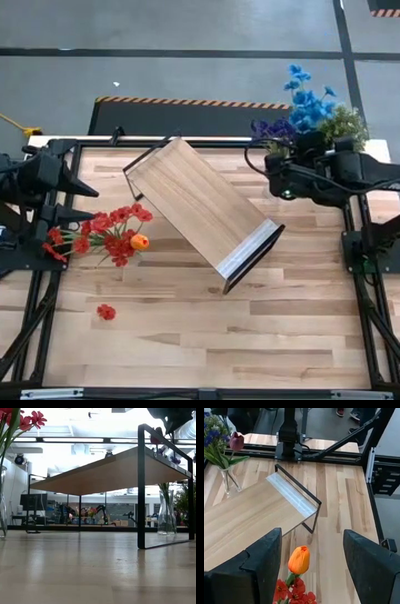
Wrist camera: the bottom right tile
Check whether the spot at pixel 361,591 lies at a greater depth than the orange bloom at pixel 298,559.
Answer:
No
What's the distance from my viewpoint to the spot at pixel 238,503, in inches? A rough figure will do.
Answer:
Its depth is about 20 in.
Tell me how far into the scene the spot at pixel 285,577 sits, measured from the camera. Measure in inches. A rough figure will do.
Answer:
I'd estimate 21 in.
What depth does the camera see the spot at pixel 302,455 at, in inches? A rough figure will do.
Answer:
About 33 in from the camera.
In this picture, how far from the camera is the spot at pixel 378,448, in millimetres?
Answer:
Its depth is about 2382 mm.
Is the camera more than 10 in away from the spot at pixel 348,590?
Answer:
Yes
